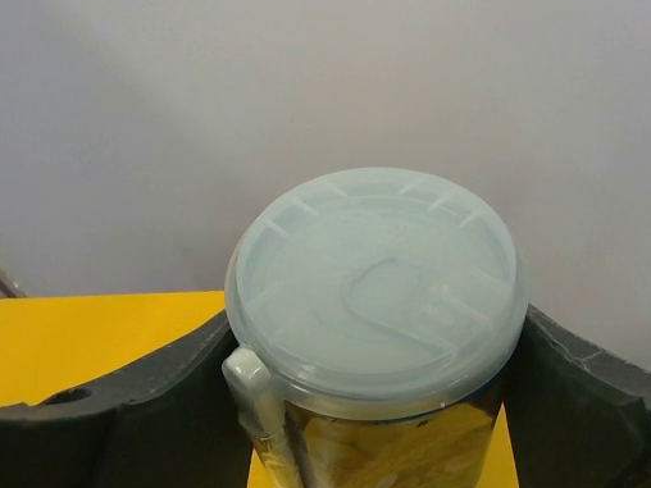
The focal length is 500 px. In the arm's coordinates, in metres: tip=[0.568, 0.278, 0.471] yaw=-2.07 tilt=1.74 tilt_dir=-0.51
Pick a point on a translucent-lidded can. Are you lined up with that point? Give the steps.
Translucent-lidded can: at (378, 281)
Going straight down, the gripper lands at: (382, 303)
Gap right in the image ≈ 0.002 m
Gap up in the image ≈ -0.025 m (measured in the arm's xy plane; from this camera angle, the point appears above the landing spot)
Image right, in the arm's axes = (cos(yaw), sin(yaw)) = (cos(-2.07), sin(-2.07)) = (-0.479, -0.878)
Image up, in the arm's axes = (-sin(yaw), cos(yaw)) = (0.878, -0.479)
Move = gap right × image right + gap up × image up = 0.002 × (-0.479, -0.878) + (-0.025) × (0.878, -0.479) = (-0.023, 0.010) m
Goal = tip + move = (0.568, 0.278) + (-0.023, 0.010) = (0.545, 0.288) m
Distance to move = √((-0.023)² + 0.010²) = 0.025 m
Lined up (within 0.02 m)? 0.025 ≥ 0.02, so no
